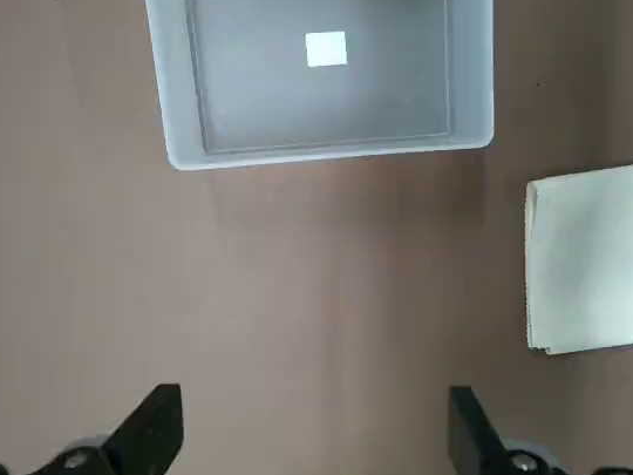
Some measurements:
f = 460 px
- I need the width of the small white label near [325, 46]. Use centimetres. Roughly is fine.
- Roughly 4 centimeters.
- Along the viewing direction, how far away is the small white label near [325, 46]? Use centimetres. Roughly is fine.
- Roughly 52 centimeters.
